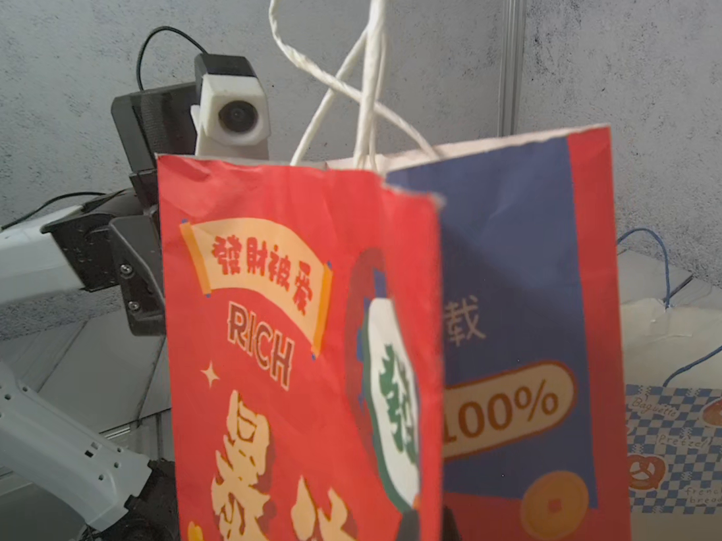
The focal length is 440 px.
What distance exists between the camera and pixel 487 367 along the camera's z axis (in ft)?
0.31

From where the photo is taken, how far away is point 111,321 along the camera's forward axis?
2.461 ft

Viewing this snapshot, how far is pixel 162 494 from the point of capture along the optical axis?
0.53 m

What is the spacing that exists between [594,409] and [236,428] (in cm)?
12.9

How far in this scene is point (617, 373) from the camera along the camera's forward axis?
0.10m

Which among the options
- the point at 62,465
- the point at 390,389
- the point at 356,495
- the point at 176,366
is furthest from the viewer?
the point at 62,465

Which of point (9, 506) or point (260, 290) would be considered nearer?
point (260, 290)

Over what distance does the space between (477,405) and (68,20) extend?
2.229 ft

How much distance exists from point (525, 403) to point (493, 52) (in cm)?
83.9

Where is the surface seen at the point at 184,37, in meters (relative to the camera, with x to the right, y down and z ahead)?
(-0.223, -0.285, 0.622)

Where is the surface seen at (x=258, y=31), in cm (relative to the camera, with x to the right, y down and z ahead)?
(-13.8, -31.5, 65.3)

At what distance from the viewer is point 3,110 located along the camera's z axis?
1.966ft

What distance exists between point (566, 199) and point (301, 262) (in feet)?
0.24

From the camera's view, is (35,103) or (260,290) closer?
(260,290)

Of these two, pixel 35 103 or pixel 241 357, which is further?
pixel 35 103

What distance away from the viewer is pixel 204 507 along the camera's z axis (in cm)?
20.6

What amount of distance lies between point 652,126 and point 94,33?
0.77 metres

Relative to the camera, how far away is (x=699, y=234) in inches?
23.07

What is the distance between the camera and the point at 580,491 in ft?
0.33

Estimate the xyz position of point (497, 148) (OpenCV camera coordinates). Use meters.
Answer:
(0.029, -0.024, 0.090)

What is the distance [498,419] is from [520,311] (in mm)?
24

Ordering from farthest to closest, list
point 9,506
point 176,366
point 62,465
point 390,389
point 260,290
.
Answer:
point 9,506, point 62,465, point 176,366, point 260,290, point 390,389

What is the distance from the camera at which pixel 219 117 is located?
0.889 feet
